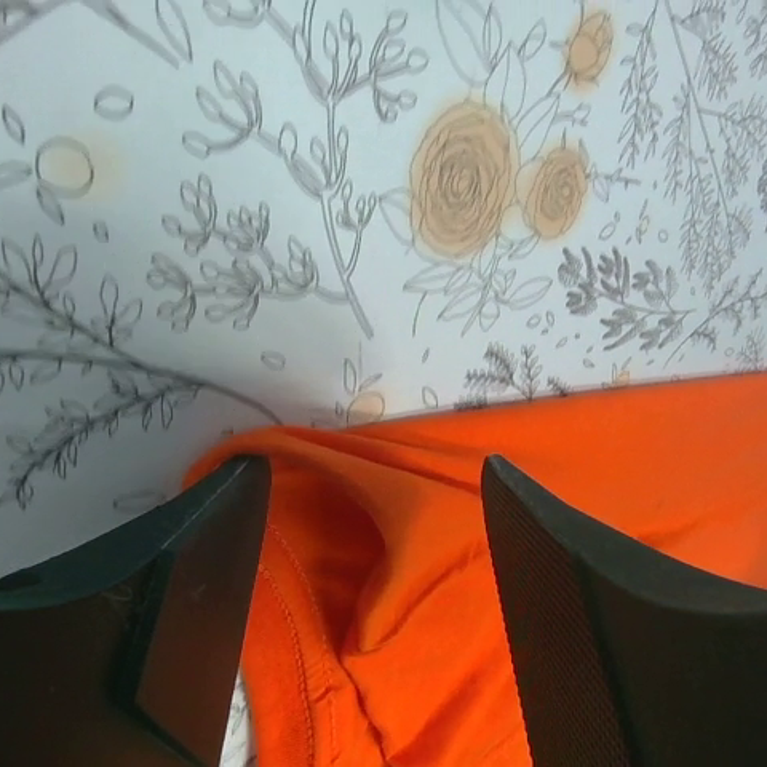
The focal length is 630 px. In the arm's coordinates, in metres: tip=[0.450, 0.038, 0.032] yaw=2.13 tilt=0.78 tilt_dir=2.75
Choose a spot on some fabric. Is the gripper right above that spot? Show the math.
Fabric: pixel (377, 663)
Going straight down, the gripper lands at: (325, 434)
Error right in the picture ≈ 0.011 m
Error up in the picture ≈ -0.084 m
Picture right, in the arm's axes = (cos(yaw), sin(yaw)) = (cos(2.13), sin(2.13)) = (-0.531, 0.848)
Picture up, in the arm's axes = (-sin(yaw), cos(yaw)) = (-0.848, -0.531)
Move = error right × picture right + error up × picture up = 0.011 × (-0.531, 0.848) + (-0.084) × (-0.848, -0.531) = (0.065, 0.054) m
New position = tip + move = (0.450, 0.038) + (0.065, 0.054) = (0.515, 0.092) m
Length of the move = √(0.065² + 0.054²) = 0.085 m
Lined up (within 0.02 m)? 0.085 ≥ 0.02, so no
